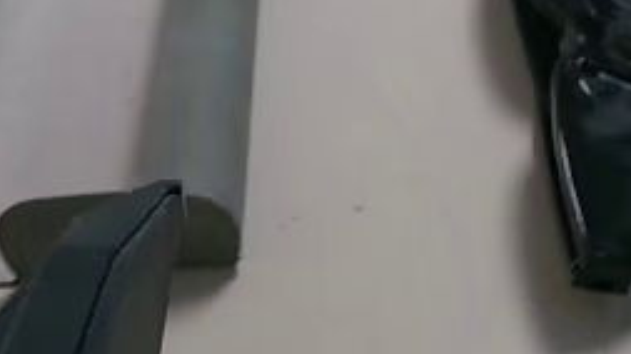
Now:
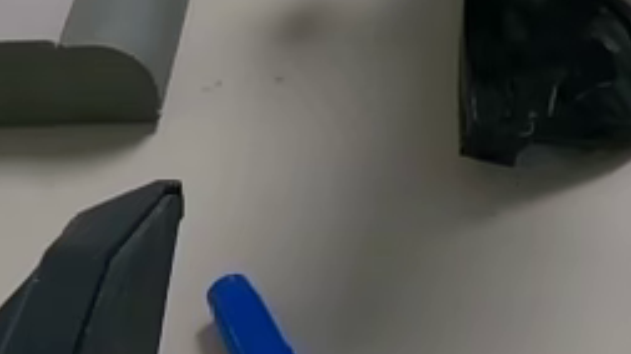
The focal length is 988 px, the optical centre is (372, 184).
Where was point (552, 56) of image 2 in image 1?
out of view
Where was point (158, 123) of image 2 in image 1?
[238, 266]
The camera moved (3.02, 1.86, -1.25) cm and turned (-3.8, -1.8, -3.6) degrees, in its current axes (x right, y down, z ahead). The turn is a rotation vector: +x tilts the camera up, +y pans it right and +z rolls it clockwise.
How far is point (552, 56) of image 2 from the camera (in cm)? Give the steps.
Same point in image 1: out of view, so can't triangulate
Depth ≈ 24.9 cm
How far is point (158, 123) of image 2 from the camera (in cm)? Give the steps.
Same point in image 1: (238, 266)
Lens distortion: small
Without the rotation = (238, 266) rotated by (3.8, 1.8, 3.6) degrees = (267, 193)
Disparity in x = 267 − 158 = 109 px
Pixels from centre = 267 − 372 = -105 px
Depth = (focal length × move right − pixels from centre × move ahead) / disparity = (988 × 3.02 − (-105) × (-1.25)) / 109 = (2983.76 − 131.25) / 109 = 2852.51 / 109 = 26.2 cm
